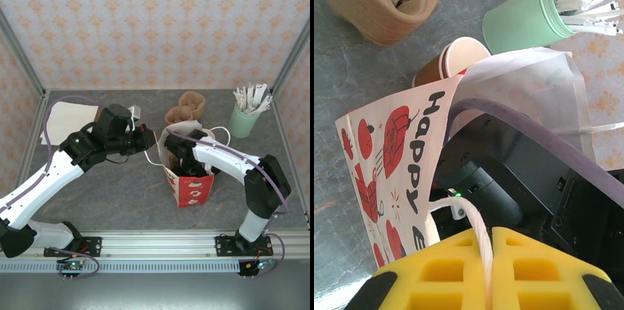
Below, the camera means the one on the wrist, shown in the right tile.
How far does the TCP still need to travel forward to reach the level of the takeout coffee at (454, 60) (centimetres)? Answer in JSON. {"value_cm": 29}
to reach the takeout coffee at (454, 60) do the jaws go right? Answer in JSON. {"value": false}
